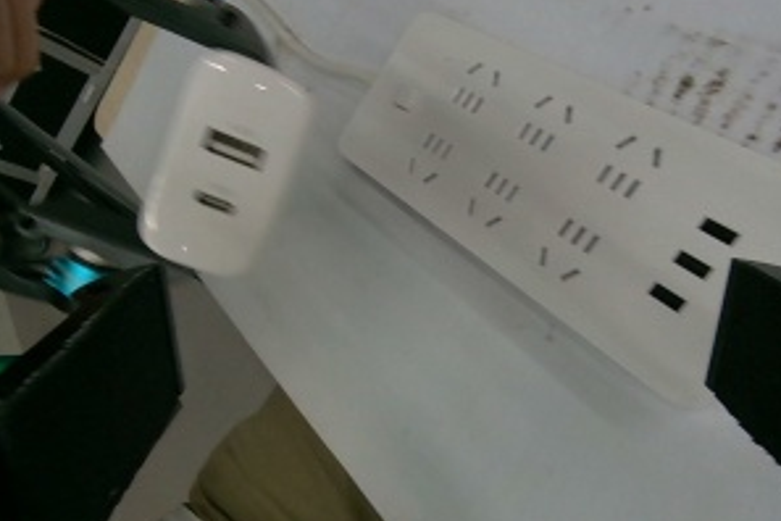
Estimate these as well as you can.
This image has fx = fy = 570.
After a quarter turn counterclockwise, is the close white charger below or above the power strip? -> below
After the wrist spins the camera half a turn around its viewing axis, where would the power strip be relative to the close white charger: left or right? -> left
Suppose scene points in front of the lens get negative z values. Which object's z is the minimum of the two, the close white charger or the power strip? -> the power strip
